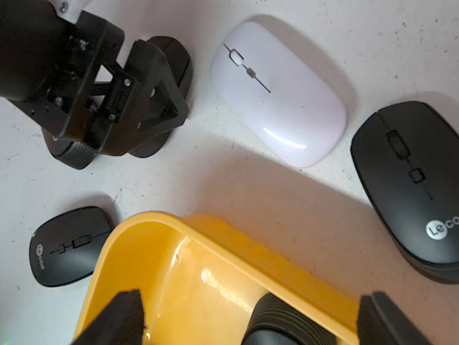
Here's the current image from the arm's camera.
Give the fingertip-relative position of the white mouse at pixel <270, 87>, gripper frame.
0.6 centimetres to the right; 1.5 centimetres up; 14.7 centimetres forward
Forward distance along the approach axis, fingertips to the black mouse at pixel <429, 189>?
7.8 centimetres
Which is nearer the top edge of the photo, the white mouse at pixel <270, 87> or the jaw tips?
the white mouse at pixel <270, 87>
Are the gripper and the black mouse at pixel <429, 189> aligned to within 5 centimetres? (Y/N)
N
